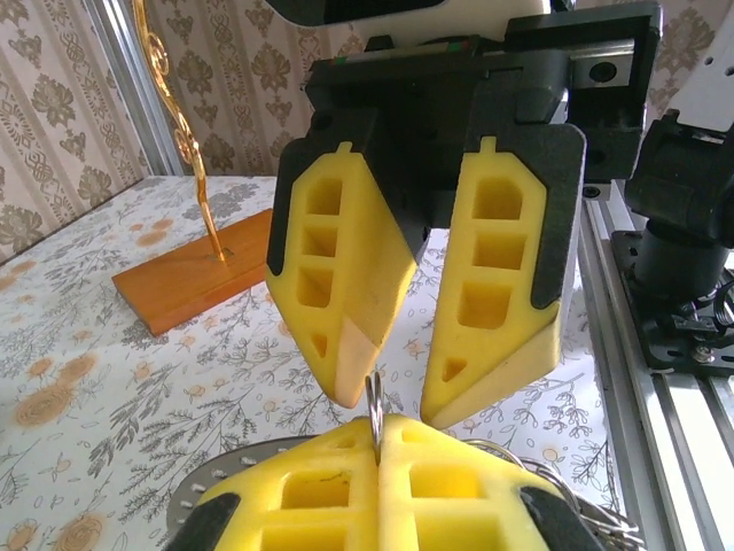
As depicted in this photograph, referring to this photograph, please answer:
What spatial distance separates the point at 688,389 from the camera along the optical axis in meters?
0.32

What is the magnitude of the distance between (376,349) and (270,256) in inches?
1.59

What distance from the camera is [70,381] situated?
38.7cm

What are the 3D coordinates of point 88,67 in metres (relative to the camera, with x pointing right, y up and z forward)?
(-0.445, 0.330, 0.697)

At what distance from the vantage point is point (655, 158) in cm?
32.8

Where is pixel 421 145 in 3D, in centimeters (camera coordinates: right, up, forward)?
(1.5, 3.9, 13.4)

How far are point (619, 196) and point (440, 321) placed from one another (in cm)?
56.0

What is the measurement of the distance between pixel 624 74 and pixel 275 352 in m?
0.34

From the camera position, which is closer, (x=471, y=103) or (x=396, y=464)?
(x=396, y=464)

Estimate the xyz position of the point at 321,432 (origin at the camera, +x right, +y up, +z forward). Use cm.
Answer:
(-3.5, -11.1, 31.8)

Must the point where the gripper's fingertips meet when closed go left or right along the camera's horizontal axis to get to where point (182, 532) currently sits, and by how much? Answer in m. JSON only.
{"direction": "left", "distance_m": 0.026}

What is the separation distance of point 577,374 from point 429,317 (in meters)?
0.13

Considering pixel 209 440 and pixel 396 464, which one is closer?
pixel 396 464

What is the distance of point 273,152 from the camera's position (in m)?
0.78

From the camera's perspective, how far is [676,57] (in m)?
0.53

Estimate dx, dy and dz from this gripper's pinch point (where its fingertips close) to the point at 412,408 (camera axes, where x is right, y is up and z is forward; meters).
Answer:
(0.029, -0.062, 0.234)

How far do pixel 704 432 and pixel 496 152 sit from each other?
0.976ft

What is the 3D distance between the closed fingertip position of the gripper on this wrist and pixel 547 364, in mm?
41

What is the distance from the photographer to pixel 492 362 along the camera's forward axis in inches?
3.70

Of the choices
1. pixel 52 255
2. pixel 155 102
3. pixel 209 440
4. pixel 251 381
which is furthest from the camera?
pixel 155 102

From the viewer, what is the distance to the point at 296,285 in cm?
11.5

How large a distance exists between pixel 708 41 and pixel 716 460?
0.49 metres

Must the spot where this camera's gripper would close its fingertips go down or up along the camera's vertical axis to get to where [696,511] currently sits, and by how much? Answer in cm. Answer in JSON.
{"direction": "down", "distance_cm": 9.8}

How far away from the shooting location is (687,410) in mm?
303

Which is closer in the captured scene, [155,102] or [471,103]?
[471,103]

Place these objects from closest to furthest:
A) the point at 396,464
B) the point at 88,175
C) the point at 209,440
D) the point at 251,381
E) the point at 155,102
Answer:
the point at 396,464, the point at 209,440, the point at 251,381, the point at 88,175, the point at 155,102

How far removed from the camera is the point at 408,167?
14.3 cm
